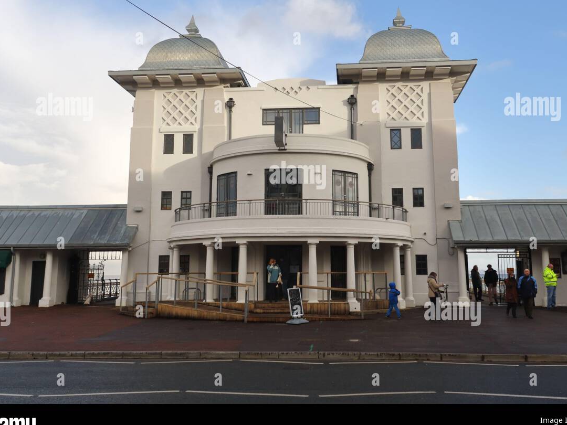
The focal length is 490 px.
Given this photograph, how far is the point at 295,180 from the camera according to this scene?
21.6m

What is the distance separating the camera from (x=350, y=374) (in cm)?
906

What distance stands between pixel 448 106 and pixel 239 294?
1428 centimetres

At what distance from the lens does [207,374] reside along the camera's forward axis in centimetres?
907

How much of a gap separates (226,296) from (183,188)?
6825 mm

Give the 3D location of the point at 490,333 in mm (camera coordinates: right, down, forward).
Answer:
(5857, 3428, 13891)

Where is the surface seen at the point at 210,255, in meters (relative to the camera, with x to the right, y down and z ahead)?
(-3.01, 1.76, 20.54)

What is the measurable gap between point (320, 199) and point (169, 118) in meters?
10.5

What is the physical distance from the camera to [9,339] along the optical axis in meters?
14.0

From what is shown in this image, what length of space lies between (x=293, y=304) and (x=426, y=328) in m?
4.38

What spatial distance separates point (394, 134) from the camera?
82.2 ft

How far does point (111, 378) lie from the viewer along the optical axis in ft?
29.2

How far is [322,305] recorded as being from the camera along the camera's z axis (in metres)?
18.5

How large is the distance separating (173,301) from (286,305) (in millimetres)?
5418

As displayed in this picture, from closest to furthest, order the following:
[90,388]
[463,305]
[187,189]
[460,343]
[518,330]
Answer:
[90,388] → [460,343] → [518,330] → [463,305] → [187,189]

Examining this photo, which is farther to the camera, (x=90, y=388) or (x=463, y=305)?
(x=463, y=305)

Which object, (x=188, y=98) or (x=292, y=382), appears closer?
(x=292, y=382)

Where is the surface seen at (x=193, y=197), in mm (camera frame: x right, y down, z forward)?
(-4617, -803, 25413)

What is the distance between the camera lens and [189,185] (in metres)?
25.7

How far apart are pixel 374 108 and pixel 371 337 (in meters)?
14.8

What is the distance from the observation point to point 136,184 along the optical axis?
25954 mm

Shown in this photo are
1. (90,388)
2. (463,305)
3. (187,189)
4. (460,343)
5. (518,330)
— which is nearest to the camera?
(90,388)

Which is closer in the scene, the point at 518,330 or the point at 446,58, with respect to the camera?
the point at 518,330
